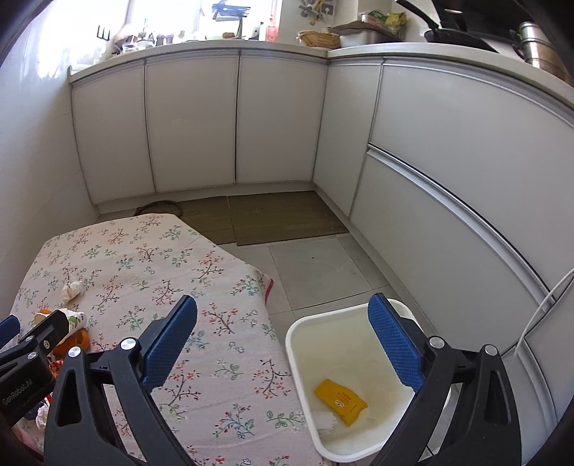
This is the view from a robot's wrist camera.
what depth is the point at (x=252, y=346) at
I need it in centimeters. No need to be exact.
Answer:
27 centimeters
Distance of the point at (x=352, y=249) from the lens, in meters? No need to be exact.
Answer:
0.86 meters
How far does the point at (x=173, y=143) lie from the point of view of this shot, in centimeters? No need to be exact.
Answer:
82 centimeters
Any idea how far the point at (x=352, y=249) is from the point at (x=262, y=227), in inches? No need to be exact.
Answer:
15 inches
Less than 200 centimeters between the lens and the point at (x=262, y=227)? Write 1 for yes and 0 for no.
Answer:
1
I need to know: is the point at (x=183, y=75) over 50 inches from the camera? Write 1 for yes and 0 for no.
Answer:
0
